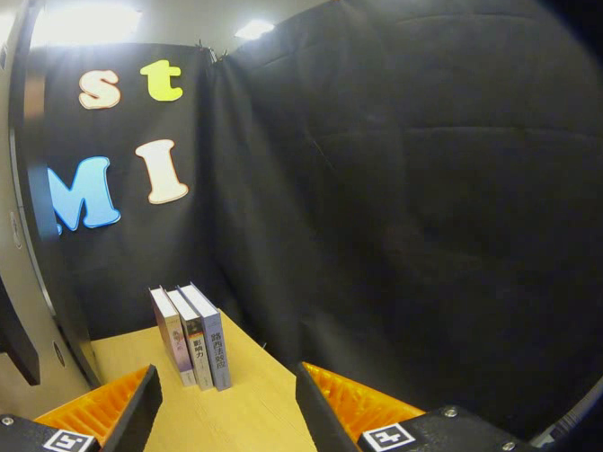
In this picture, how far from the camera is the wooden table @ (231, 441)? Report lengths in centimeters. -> I'd say 38.4 centimeters.
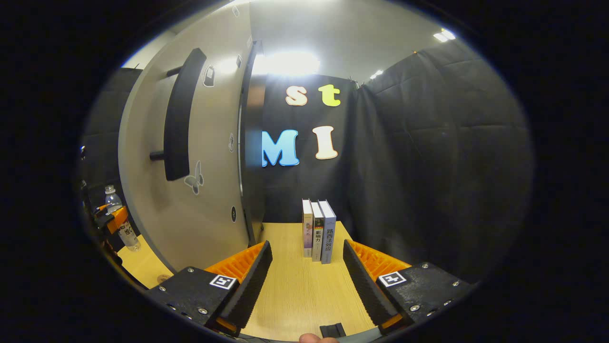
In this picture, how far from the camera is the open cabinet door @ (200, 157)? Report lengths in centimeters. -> I'd say 18.1 centimeters.
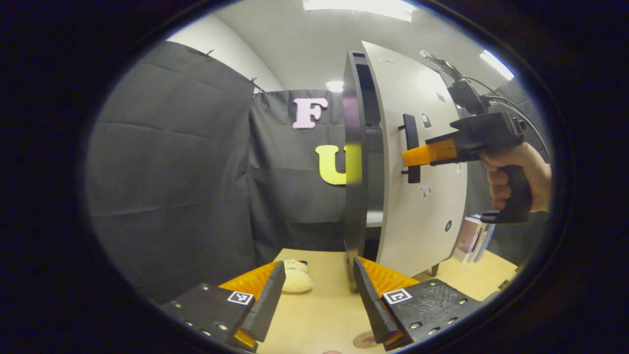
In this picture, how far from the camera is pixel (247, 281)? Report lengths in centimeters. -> I'd say 8.2 centimeters.
